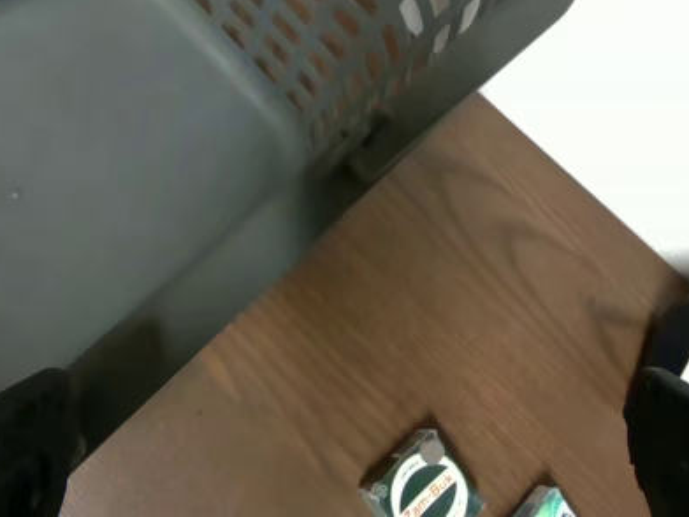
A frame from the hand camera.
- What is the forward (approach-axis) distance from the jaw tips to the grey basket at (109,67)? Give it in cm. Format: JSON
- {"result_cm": 31.9}
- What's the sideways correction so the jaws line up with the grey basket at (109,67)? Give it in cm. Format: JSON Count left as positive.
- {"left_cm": 16.3}
